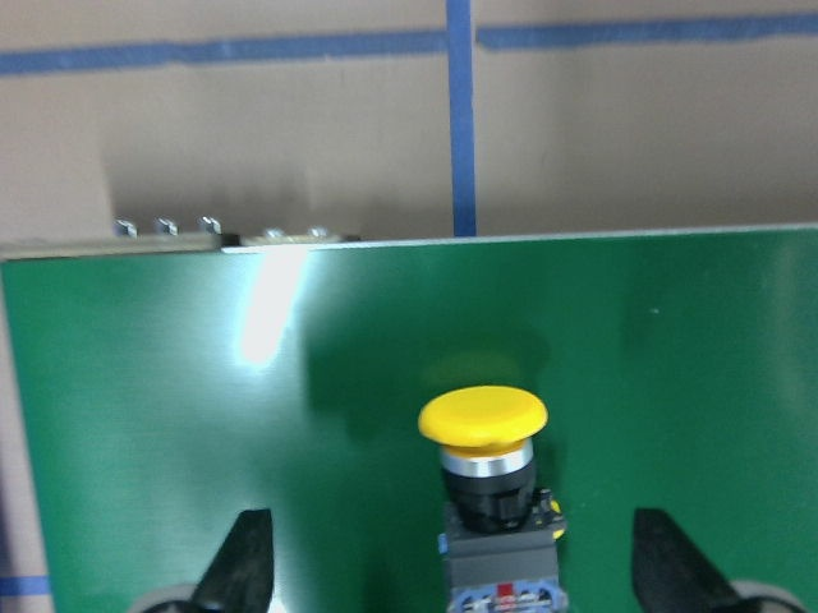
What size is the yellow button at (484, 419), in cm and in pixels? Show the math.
Real size ≈ 4.0 cm
Edge pixels: (419, 419), (546, 419)
Apparent size = 546 − 419 = 127 px
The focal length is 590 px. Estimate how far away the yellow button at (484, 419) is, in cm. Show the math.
Depth = focal length × real size / apparent size = 590 × 4.0 / 127 = 18.6 cm
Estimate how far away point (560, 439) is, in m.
0.20
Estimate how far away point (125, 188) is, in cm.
26.0
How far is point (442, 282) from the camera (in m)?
0.20
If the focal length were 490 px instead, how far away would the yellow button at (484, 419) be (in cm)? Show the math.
Depth = focal length × real size / apparent size = 490 × 4.0 / 127 = 15.4 cm
